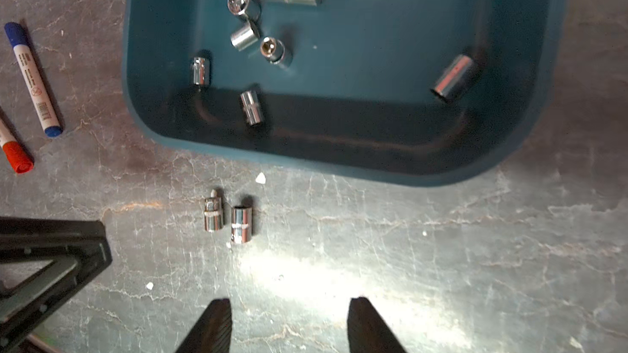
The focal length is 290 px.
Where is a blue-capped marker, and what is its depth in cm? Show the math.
Position in the image: (16, 34)
Edges: (11, 22), (55, 136)
Apparent span = sqrt((55 - 11)**2 + (136 - 22)**2) = 122 px
Real span ~ 14.6 cm
Depth = focal length * real span / apparent span = 290 * 14.6 / 122 = 34.7 cm
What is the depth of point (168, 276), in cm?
27.5
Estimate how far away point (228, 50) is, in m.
0.246
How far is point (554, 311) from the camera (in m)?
0.171
